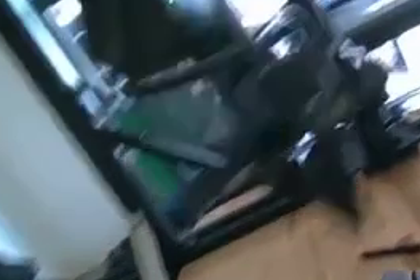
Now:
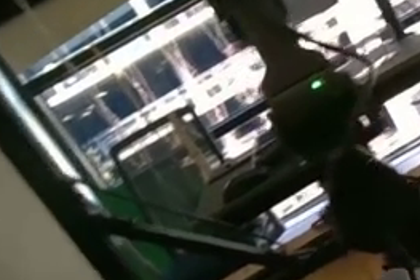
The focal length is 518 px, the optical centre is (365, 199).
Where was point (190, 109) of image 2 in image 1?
hidden
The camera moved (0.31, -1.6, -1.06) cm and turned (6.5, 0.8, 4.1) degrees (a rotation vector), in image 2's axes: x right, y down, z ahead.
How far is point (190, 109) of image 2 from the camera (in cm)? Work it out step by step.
In image 1: hidden, so can't triangulate
Depth ~ 257.8 cm
